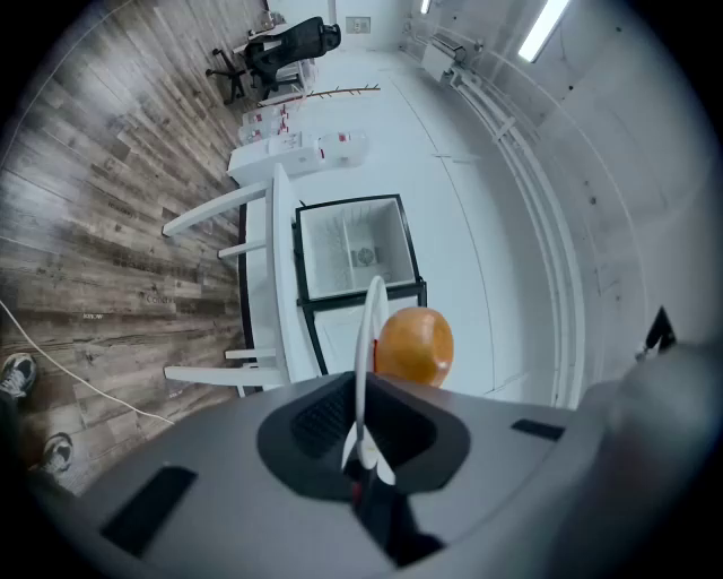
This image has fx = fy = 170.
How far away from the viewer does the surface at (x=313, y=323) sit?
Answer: 595 millimetres
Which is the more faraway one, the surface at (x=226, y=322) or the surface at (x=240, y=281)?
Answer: The surface at (x=240, y=281)
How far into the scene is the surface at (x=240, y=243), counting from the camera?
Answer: 1334 millimetres
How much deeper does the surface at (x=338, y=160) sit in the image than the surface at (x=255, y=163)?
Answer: 254 millimetres
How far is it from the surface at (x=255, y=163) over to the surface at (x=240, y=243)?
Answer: 729 millimetres
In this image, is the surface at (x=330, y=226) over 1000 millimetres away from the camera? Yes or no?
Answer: No
